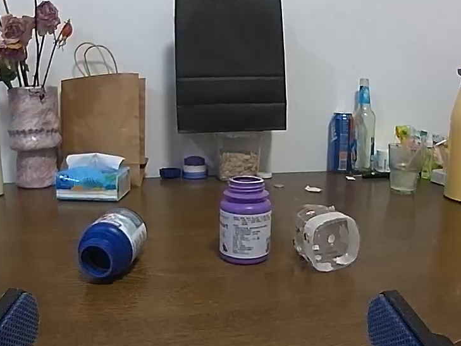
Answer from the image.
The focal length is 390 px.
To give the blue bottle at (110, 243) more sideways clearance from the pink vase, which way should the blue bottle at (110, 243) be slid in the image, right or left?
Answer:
Right
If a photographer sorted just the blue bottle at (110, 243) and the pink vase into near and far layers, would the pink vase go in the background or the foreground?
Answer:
The background
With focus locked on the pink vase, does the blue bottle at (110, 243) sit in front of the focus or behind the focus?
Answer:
In front of the focus
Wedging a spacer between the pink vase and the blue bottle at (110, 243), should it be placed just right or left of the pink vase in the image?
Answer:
Right
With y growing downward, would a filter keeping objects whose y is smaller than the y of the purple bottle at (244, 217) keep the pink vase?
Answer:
Yes
